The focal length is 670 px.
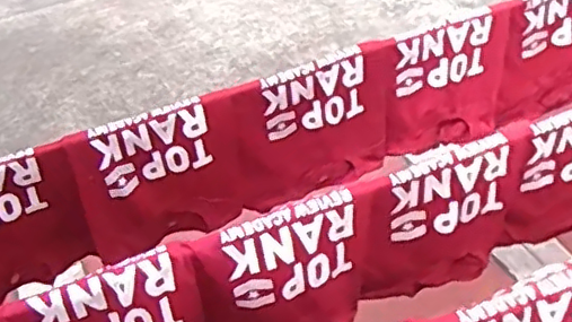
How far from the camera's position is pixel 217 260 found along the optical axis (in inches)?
42.98

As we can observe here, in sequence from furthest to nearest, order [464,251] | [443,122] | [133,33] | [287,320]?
1. [133,33]
2. [443,122]
3. [464,251]
4. [287,320]

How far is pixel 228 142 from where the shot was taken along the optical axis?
1432 mm

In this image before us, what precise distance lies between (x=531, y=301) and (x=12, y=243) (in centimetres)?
96.8

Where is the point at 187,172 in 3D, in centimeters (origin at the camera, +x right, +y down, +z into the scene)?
(-20.8, 2.4, 142.1)

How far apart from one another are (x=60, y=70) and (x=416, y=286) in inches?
66.08

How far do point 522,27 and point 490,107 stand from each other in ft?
0.67

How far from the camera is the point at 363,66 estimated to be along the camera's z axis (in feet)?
4.79

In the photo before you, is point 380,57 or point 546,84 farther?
point 546,84

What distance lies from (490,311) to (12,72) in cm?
203.1

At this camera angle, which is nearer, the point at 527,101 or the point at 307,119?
the point at 307,119

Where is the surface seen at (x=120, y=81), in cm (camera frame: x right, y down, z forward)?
(-62.1, -29.6, 247.8)

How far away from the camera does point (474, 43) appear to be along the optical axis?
1.55m

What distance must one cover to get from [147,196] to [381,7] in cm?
166.2

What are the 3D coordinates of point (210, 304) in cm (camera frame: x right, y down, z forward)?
(-12.8, 24.2, 113.9)

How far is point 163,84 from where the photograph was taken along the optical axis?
2.47 metres

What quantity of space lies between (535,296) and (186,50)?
1.89 metres

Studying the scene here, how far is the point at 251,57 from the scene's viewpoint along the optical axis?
255.4 cm

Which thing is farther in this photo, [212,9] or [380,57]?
[212,9]

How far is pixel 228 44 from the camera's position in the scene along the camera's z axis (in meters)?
2.65

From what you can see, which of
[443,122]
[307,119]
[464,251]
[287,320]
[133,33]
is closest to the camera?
[287,320]

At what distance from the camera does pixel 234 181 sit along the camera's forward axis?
151.0 centimetres

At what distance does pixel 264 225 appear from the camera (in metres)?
1.11
